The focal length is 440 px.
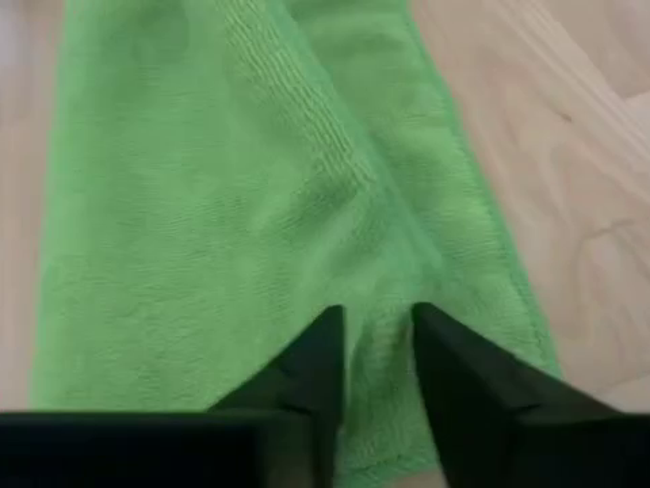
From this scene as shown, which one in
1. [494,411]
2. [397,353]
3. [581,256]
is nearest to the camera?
[494,411]

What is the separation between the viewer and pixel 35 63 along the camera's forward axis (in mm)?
227

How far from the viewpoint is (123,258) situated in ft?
0.52

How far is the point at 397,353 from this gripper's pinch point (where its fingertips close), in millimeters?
17

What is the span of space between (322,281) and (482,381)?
72 mm

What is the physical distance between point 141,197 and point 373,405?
11.4 centimetres

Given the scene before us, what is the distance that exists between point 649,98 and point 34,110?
0.879ft

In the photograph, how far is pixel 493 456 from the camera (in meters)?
0.06

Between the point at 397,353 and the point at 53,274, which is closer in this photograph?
the point at 397,353

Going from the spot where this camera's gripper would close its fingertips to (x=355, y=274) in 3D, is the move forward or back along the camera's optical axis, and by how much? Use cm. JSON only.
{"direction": "forward", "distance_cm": 2.2}

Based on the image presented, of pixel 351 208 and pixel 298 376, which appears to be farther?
pixel 351 208

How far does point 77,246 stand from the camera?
0.16 metres

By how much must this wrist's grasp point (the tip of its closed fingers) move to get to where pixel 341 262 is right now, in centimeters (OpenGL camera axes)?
(-0.8, 1.4, -2.5)

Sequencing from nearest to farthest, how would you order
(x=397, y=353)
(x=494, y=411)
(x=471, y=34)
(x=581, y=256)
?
(x=494, y=411) → (x=397, y=353) → (x=581, y=256) → (x=471, y=34)

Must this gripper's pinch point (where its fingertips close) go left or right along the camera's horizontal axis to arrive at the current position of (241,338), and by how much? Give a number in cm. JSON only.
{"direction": "left", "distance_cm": 3.9}

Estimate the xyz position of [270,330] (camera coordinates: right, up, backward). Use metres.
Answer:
(-0.017, -0.027, -0.137)

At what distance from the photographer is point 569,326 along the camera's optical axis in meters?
0.14

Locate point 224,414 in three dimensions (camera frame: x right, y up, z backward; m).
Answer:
(-0.008, -0.014, -0.037)

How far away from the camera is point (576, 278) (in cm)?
14.1

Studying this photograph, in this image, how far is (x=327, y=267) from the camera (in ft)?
0.44

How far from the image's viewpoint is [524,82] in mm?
177

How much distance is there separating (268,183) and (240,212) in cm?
1.4

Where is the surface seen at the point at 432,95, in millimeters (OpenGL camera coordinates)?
(43, 59, -175)

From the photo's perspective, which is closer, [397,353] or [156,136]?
[397,353]

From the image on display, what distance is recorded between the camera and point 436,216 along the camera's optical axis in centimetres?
14.8

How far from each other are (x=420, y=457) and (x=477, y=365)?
0.203 feet

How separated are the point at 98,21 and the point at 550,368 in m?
0.23
